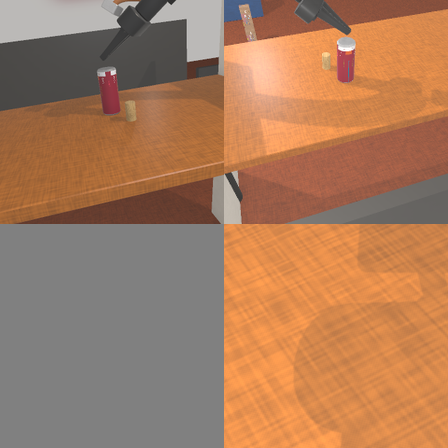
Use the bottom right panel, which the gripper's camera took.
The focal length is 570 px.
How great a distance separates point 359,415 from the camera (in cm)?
32.2

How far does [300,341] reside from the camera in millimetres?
361

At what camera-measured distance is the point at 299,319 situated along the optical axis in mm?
374

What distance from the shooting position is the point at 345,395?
0.332 meters

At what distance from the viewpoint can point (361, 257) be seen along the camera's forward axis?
40.9 centimetres

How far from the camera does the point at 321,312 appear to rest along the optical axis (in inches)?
14.82
